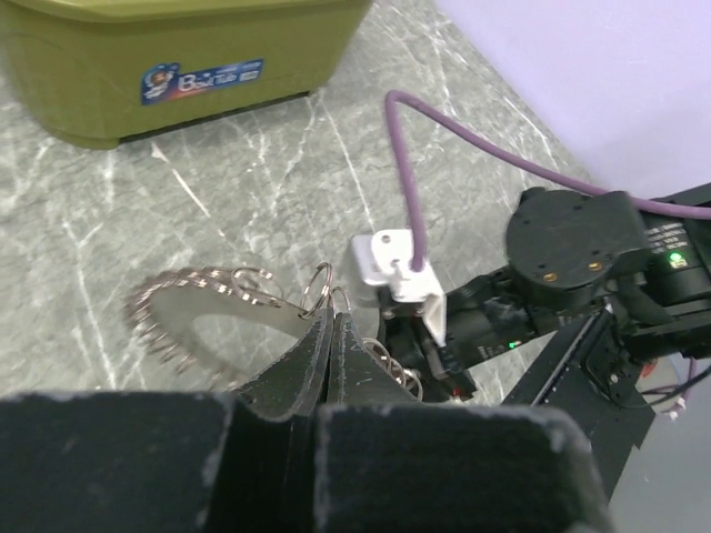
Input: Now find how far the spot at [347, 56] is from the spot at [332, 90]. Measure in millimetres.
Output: 82 millimetres
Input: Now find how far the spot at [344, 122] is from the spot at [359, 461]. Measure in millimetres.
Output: 559 millimetres
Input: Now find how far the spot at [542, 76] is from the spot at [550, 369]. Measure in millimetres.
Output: 530 millimetres
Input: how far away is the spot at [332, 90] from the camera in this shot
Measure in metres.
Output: 0.572 metres
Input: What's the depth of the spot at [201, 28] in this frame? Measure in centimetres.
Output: 33.5 centimetres
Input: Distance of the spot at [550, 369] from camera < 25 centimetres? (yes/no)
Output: no
